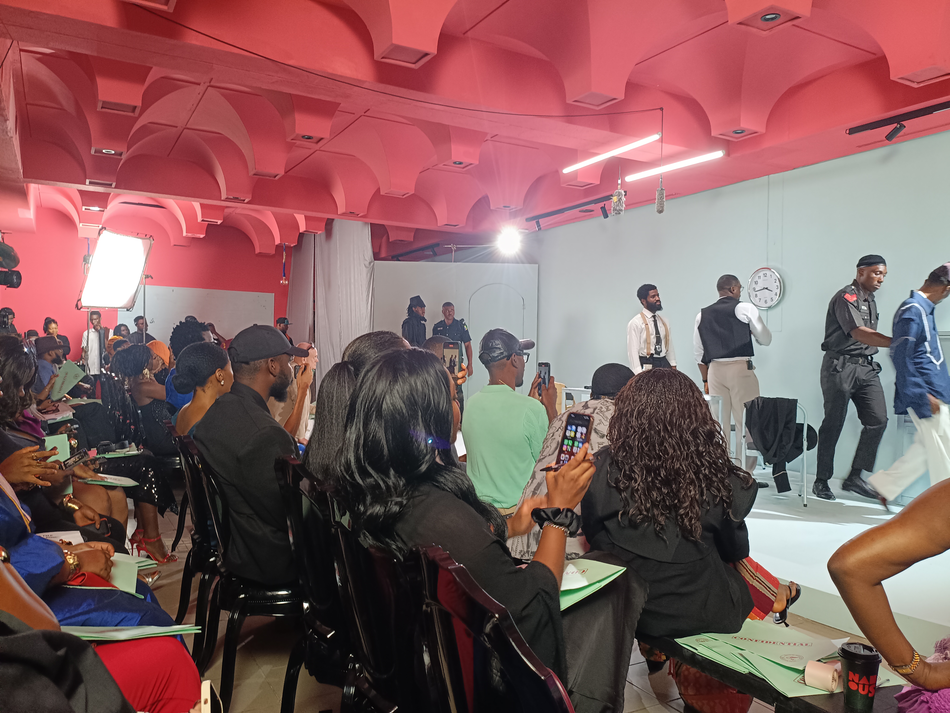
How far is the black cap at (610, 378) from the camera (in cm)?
275.0
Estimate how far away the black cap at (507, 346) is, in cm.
300.0
